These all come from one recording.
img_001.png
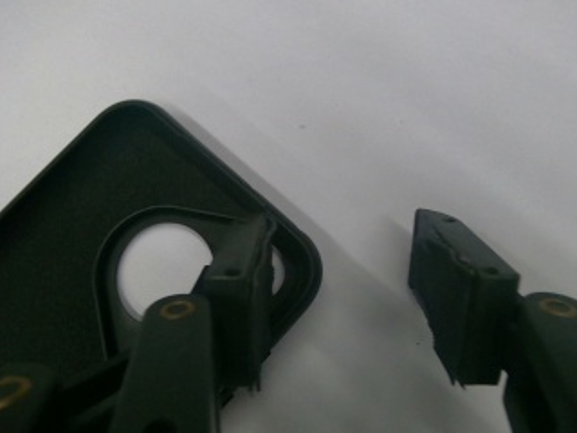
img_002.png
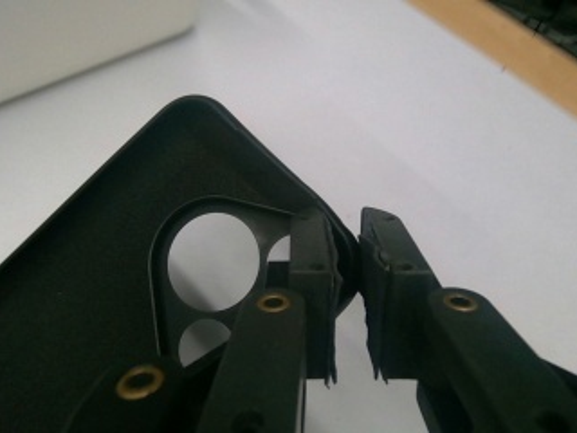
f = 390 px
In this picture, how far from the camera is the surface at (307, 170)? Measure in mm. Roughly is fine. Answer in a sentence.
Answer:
The scene depth at the surface at (307, 170) is 206 millimetres.
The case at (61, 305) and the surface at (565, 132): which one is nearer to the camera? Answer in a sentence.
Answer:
The nearer to the camera, of the case at (61, 305) and the surface at (565, 132), is the case at (61, 305).
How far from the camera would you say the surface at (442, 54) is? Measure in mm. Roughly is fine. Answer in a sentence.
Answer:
Looking through the camera, the surface at (442, 54) is about 266 millimetres away.
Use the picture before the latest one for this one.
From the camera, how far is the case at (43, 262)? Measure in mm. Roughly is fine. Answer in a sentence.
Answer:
The camera sees the case at (43, 262) at a depth of 116 millimetres.
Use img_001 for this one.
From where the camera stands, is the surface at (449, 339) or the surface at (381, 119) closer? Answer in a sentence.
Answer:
Between the surface at (449, 339) and the surface at (381, 119), the one more in the foreground is the surface at (449, 339).
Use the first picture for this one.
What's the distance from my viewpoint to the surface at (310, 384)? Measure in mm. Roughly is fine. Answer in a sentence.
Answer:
The camera sees the surface at (310, 384) at a depth of 105 millimetres.
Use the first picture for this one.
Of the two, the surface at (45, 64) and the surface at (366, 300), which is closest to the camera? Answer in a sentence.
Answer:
When the surface at (45, 64) and the surface at (366, 300) are compared by distance to the camera, the closer is the surface at (366, 300).
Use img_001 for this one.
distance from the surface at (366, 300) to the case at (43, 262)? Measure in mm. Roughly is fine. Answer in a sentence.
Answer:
The Euclidean distance from the surface at (366, 300) to the case at (43, 262) measures 94 millimetres.
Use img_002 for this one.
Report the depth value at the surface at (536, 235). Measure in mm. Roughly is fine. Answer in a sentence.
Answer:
The distance from the camera to the surface at (536, 235) is 203 millimetres.
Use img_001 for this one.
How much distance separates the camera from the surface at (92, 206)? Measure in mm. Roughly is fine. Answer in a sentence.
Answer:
Looking through the camera, the surface at (92, 206) is about 119 millimetres away.
